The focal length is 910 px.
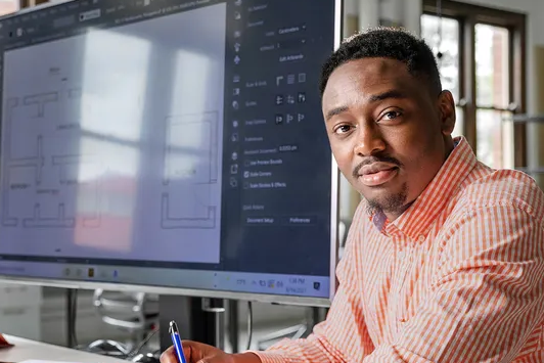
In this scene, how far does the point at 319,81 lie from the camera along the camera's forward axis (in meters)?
1.45

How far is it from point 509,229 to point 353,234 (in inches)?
18.8

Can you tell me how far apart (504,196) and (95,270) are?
934 mm

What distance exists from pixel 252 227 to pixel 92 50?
56 cm

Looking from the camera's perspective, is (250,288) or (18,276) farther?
(18,276)

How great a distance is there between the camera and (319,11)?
1.50 metres

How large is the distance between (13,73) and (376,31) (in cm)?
102

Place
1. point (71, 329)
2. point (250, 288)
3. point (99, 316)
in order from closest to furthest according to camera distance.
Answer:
point (250, 288)
point (71, 329)
point (99, 316)

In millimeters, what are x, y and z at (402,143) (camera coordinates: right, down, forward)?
(180, -52, 1282)

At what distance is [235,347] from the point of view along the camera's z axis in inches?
154

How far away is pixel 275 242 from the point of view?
153 centimetres

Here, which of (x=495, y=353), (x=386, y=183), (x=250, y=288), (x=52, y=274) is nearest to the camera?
(x=495, y=353)

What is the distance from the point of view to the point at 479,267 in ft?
3.57

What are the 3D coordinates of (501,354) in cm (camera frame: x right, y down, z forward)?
(26, 20, 107)

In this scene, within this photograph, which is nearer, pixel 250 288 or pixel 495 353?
pixel 495 353

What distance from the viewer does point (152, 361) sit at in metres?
1.94

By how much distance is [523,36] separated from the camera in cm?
967

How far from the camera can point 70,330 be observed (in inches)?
90.0

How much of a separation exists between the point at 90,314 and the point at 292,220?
449 cm

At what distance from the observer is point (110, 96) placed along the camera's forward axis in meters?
1.79

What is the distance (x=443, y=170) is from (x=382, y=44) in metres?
0.20

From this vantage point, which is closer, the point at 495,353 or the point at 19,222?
the point at 495,353

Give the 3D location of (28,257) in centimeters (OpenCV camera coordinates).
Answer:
(-54, 17, 199)
